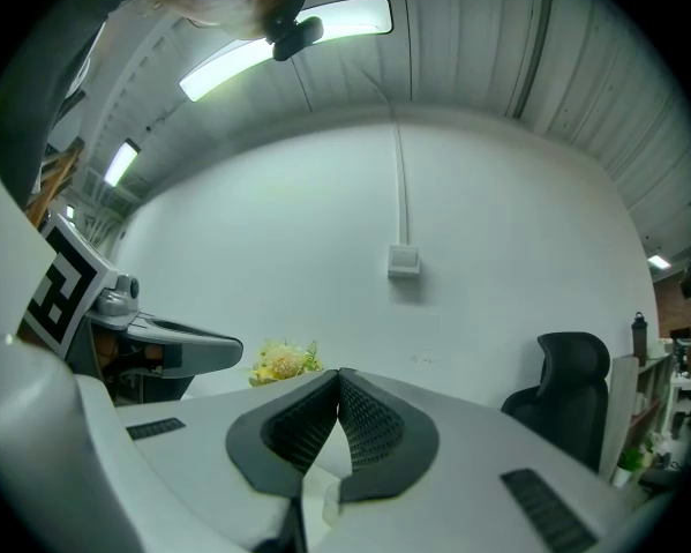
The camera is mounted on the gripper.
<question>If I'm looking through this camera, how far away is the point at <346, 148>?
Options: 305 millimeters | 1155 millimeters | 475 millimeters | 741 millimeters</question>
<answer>741 millimeters</answer>
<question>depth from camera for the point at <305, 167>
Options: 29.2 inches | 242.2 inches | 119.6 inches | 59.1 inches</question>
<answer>29.2 inches</answer>
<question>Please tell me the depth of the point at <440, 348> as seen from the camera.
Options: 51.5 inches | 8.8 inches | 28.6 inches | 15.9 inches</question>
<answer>15.9 inches</answer>
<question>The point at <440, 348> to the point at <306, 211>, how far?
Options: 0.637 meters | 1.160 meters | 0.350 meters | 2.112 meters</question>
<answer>0.637 meters</answer>
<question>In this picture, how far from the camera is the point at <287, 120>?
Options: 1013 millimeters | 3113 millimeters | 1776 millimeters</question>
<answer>1013 millimeters</answer>
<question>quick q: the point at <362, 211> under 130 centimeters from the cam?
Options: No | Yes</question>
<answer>Yes</answer>
